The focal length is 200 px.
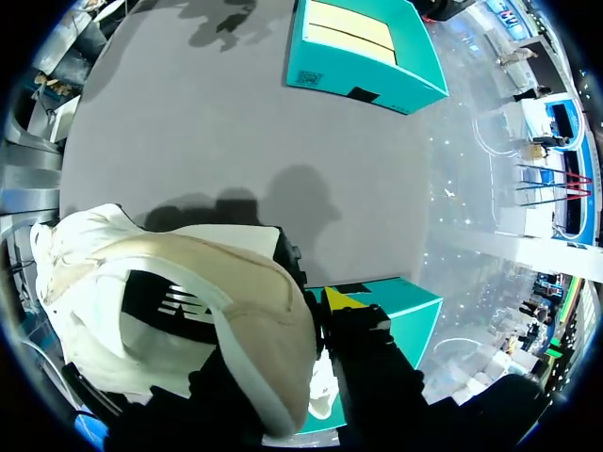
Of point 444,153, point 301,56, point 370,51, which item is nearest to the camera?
point 301,56

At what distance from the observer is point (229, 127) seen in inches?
12.48

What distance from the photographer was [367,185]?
386 mm

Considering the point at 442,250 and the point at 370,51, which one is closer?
the point at 370,51

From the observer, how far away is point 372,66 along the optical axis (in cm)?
23.8

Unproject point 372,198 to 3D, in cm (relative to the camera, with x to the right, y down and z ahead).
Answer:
(14.1, -4.0, 39.1)

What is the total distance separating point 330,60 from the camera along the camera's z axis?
0.240 meters

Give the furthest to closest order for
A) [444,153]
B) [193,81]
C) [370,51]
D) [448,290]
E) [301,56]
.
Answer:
[448,290], [444,153], [370,51], [193,81], [301,56]

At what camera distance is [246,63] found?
0.308 m

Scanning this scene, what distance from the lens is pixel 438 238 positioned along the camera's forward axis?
0.451 metres

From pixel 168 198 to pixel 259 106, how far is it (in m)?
0.238

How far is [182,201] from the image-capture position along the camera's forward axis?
1.011 ft

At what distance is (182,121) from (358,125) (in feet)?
1.150

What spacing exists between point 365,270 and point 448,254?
0.307 metres

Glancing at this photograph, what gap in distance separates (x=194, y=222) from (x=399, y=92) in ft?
1.508

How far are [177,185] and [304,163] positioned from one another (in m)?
0.237

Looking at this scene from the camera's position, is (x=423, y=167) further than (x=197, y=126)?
Yes

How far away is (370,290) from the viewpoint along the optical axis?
354 millimetres

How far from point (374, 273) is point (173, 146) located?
482 mm

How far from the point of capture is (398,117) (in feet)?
1.292

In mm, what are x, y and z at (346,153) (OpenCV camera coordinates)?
(83, -124, 371)

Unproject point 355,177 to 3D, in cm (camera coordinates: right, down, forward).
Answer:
(10.2, -7.9, 37.9)

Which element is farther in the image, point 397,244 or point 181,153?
point 397,244
